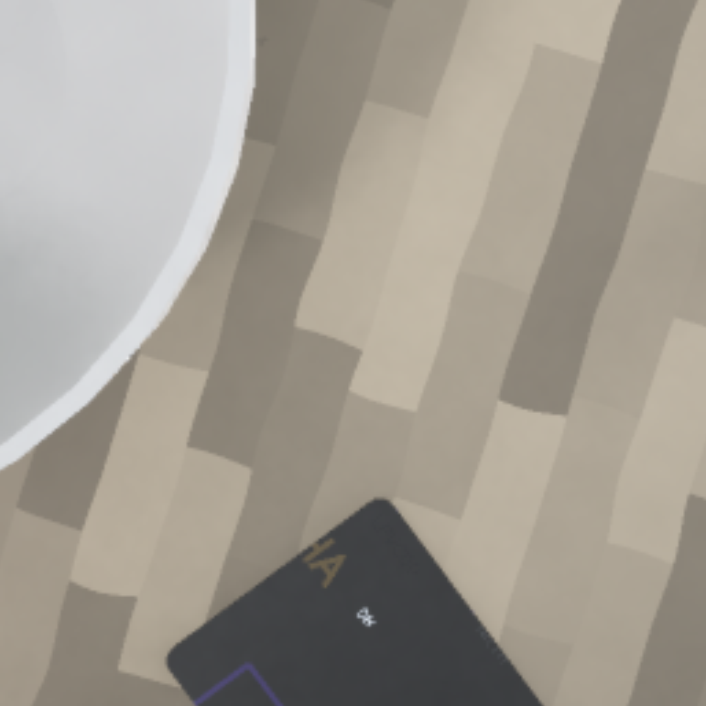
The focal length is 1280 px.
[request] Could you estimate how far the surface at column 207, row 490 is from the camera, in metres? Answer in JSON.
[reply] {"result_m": 0.253}
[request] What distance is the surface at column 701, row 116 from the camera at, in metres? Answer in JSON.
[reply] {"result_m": 0.237}
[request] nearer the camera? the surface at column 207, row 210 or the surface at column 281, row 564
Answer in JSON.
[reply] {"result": "surface at column 207, row 210"}
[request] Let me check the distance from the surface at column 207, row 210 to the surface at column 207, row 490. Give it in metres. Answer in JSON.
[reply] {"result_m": 0.085}
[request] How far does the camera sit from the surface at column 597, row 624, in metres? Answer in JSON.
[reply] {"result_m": 0.248}
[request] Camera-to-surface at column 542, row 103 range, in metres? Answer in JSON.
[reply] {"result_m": 0.239}
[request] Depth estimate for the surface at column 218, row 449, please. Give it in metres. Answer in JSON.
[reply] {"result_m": 0.252}
